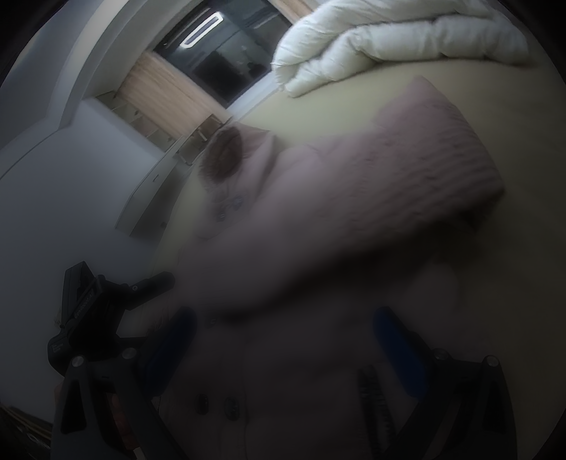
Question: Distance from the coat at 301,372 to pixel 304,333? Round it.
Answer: 1 in

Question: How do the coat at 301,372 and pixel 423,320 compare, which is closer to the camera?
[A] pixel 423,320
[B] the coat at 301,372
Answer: [A] pixel 423,320

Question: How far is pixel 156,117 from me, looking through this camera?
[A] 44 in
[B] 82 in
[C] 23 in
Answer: [B] 82 in

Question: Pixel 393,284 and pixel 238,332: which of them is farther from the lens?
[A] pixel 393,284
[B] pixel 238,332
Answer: [B] pixel 238,332

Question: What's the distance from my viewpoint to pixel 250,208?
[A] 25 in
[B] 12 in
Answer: [B] 12 in

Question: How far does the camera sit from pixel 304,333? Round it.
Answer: 6 in

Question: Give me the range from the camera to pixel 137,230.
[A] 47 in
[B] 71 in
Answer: [B] 71 in

